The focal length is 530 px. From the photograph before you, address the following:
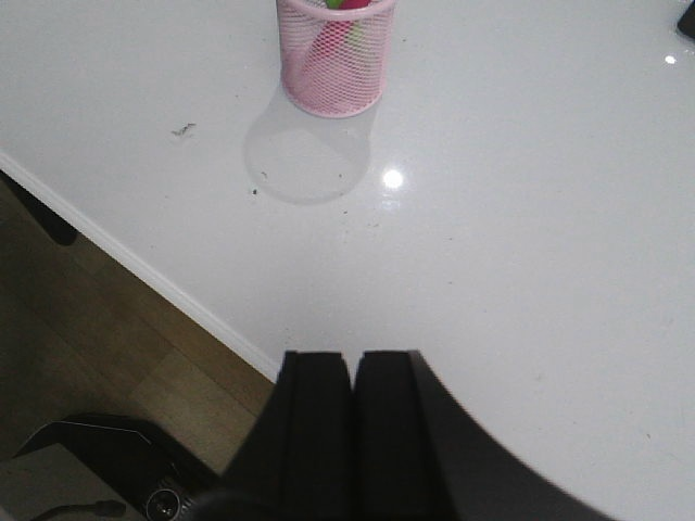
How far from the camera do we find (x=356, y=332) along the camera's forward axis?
1.104 ft

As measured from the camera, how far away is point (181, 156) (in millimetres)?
386

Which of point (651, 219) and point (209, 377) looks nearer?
point (651, 219)

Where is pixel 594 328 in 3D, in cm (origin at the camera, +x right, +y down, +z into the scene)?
(16.0, 5.1, 34.4)

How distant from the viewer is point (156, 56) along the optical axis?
423 mm

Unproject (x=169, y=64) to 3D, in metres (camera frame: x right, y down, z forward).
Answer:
(-0.136, -0.143, 0.420)

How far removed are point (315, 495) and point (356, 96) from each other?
347 millimetres

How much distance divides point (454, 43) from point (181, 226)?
0.867 feet

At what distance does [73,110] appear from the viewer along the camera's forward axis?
15.70 inches

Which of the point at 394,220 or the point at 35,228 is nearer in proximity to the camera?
the point at 394,220

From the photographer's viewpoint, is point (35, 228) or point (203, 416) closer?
point (203, 416)

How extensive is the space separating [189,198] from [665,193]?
339 millimetres

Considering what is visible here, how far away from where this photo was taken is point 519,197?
38.3cm

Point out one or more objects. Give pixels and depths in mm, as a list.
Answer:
- holder [333,59]: 352 mm

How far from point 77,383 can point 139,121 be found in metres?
0.87

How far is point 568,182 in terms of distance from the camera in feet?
1.28

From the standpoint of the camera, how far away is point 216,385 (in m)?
1.09

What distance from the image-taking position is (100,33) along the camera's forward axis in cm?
43.1
